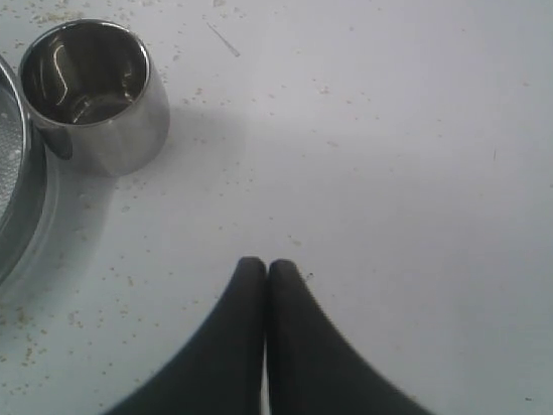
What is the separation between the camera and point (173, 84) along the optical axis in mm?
364

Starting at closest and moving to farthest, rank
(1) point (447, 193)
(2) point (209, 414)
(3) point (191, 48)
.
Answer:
(2) point (209, 414) → (1) point (447, 193) → (3) point (191, 48)

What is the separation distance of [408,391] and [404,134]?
0.561 feet

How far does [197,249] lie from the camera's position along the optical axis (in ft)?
1.041

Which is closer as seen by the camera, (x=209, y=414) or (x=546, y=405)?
(x=209, y=414)

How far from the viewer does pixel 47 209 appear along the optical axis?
32.1 centimetres

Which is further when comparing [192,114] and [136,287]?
[192,114]

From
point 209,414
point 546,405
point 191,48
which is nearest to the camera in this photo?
point 209,414

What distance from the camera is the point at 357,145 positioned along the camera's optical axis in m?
0.352

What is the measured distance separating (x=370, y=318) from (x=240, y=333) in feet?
0.764

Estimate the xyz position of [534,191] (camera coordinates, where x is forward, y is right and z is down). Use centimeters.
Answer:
(34.4, 17.7, -1.1)

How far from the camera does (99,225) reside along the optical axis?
320 millimetres

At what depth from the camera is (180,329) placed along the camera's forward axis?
298mm

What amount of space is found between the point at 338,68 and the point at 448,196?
0.415 ft

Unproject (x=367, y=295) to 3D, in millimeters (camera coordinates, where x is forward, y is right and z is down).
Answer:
(312, 56, 54)

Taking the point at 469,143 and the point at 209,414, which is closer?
the point at 209,414

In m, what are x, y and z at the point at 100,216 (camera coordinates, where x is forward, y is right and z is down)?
(0.322, -0.114, 0.005)

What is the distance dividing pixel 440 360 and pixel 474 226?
0.091 metres

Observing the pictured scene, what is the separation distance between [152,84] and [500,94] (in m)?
0.258

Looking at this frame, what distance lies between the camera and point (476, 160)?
352 millimetres

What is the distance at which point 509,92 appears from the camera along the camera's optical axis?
1.233 feet

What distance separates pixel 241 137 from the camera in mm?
350

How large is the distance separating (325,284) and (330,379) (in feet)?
0.794
